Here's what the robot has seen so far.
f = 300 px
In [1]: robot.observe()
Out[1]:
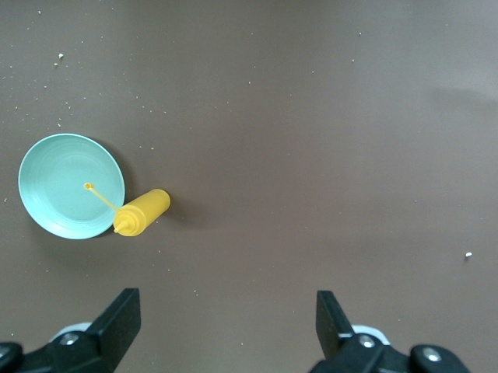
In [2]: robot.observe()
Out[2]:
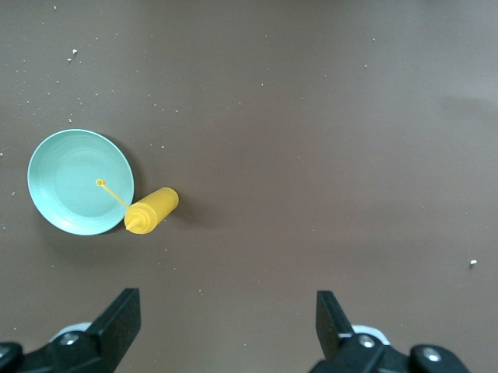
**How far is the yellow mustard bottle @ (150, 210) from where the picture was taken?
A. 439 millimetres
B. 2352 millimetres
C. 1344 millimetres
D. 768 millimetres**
A

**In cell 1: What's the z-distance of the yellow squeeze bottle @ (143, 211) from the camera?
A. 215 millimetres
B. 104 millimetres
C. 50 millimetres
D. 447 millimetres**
D

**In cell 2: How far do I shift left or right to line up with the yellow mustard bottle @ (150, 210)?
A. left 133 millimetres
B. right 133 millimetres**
A

